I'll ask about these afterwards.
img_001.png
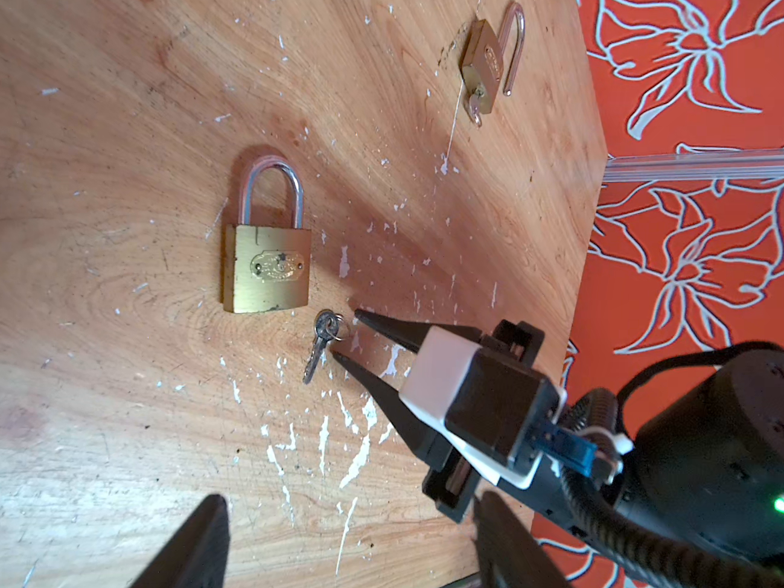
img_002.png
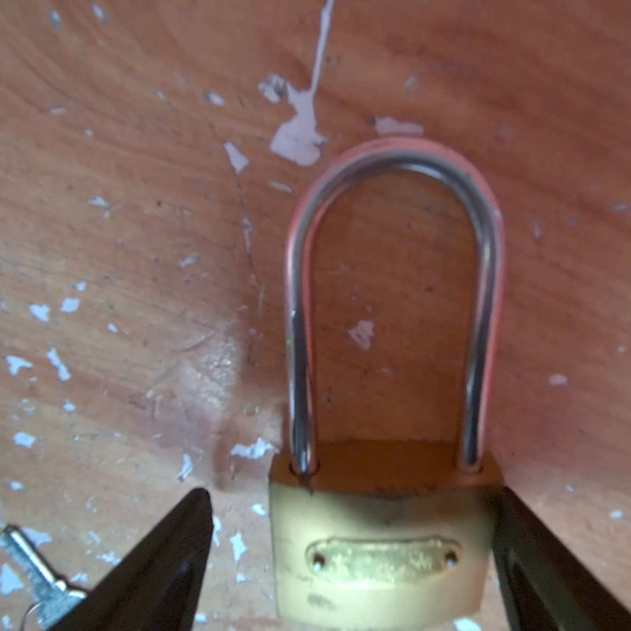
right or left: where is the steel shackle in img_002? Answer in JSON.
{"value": "right"}
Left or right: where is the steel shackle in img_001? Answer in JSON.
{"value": "left"}
